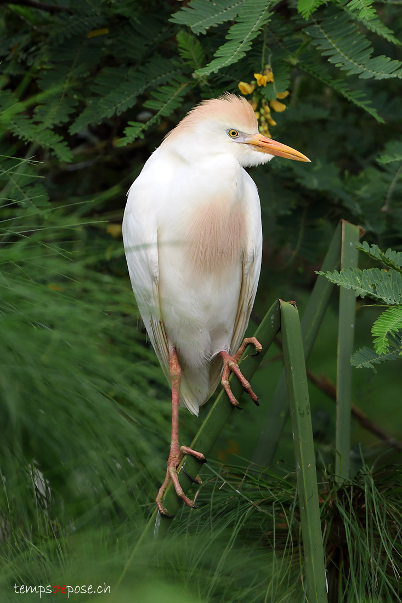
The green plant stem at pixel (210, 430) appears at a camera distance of 32.7 inches.
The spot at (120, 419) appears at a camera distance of 29.7 inches.
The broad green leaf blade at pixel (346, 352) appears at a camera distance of 37.0 inches.
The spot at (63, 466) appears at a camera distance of 29.1 inches.
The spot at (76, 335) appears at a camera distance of 29.6 inches.
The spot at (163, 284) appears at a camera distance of 42.6 inches.
